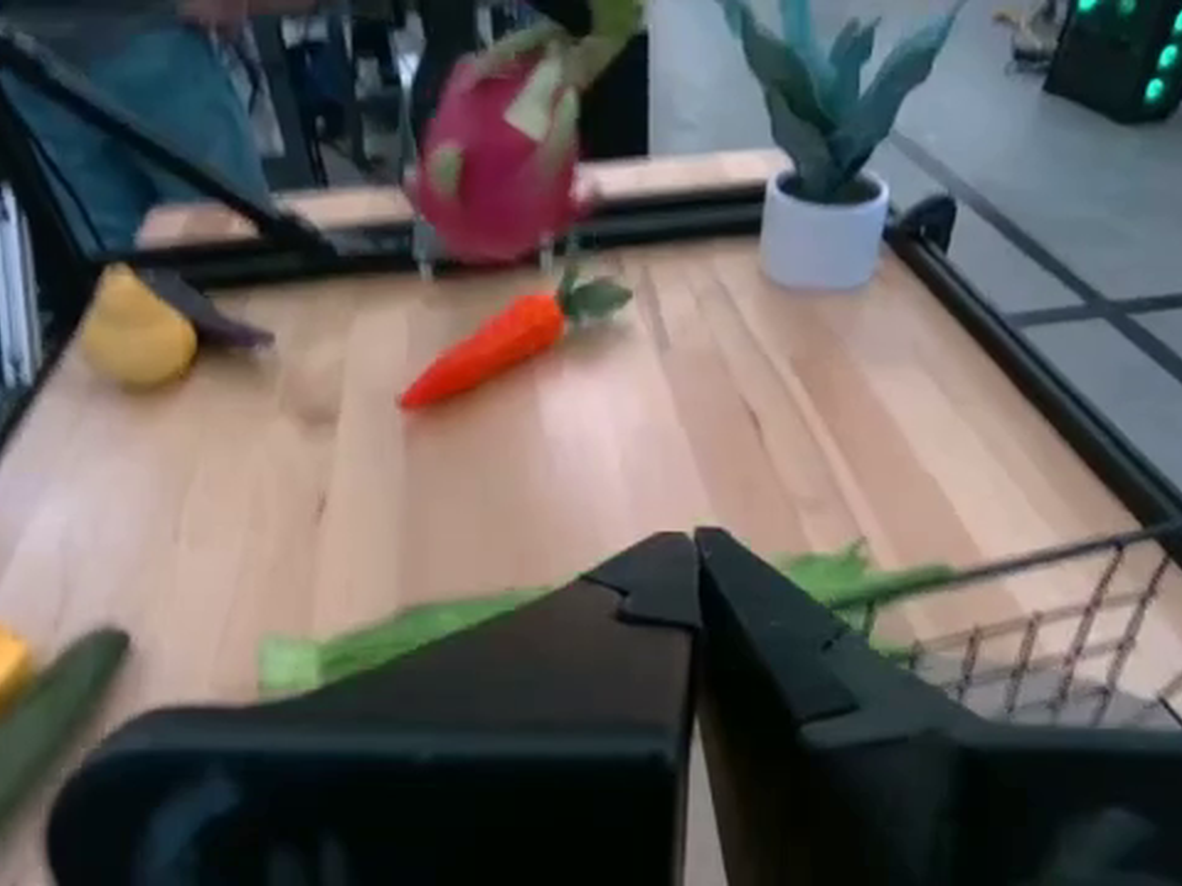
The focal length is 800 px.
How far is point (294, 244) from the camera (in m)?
0.730
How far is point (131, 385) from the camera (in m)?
0.618
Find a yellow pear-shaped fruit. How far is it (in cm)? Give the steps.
Position in the image: (136, 333)
Endpoints: (101, 370), (163, 300)
Size in the image = √((163 - 101)² + (370 - 300)²) = 94 px
True size ≈ 7.0 cm
Distance from the camera = focal length × true size / size in the image = 800 × 7.0 / 94 = 59.6 cm
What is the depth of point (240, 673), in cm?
41.6
